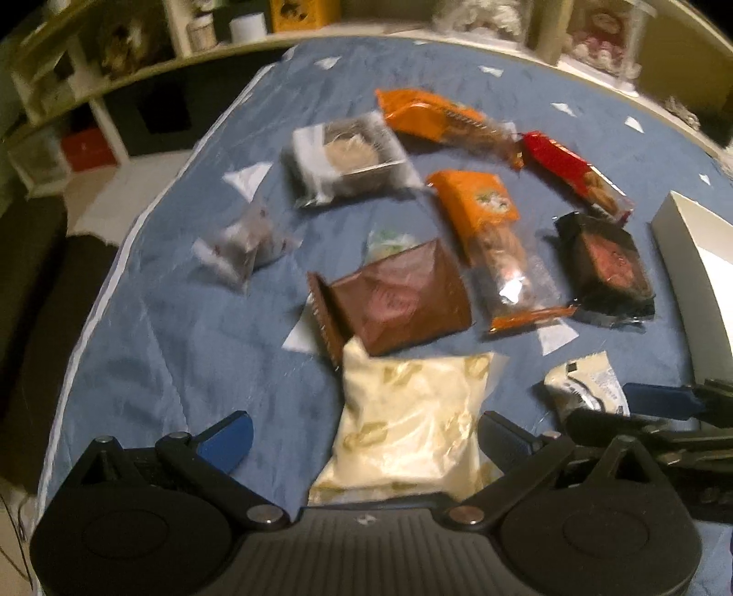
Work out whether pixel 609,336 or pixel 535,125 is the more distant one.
pixel 535,125

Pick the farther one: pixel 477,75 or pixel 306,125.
pixel 477,75

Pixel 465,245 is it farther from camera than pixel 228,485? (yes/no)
Yes

